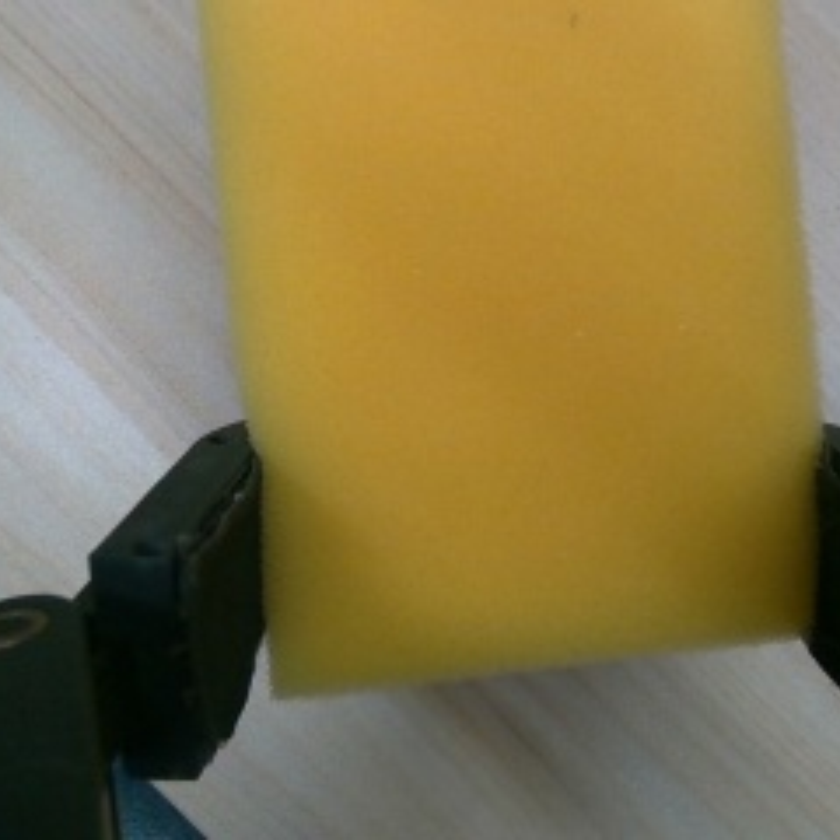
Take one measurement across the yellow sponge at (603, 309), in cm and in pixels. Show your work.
True size ≈ 6.8 cm
Edges: (239, 349), (803, 288)
Size in pixels = sqrt((803 - 239)^2 + (349 - 288)^2) = 567 px
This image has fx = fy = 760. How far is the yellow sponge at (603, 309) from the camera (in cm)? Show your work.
Depth = focal length * true size / size in pixels = 760 * 6.8 / 567 = 9.1 cm
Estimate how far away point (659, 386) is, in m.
0.089
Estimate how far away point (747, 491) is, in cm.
8.9
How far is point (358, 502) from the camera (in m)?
0.089
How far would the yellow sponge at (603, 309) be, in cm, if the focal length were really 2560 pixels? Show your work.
Depth = focal length * true size / size in pixels = 2560 * 6.8 / 567 = 30.7 cm
